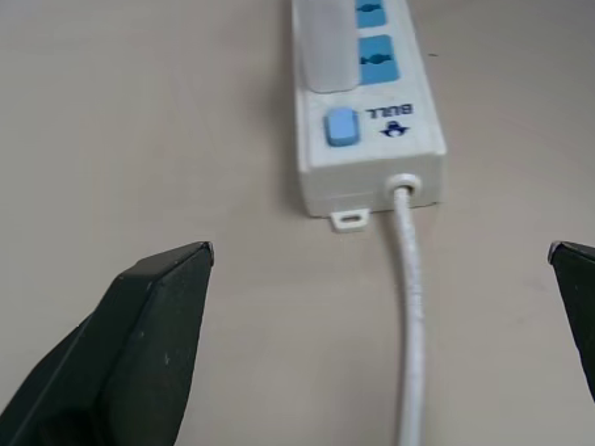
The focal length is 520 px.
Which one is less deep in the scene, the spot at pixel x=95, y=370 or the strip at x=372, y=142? the spot at pixel x=95, y=370
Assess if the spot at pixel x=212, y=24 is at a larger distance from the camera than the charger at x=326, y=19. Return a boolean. true
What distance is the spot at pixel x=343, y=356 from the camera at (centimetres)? 18.1 cm
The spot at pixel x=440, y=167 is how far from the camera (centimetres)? 20.0 cm
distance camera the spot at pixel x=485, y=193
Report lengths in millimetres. 209 mm
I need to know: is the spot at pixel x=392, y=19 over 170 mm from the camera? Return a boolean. true
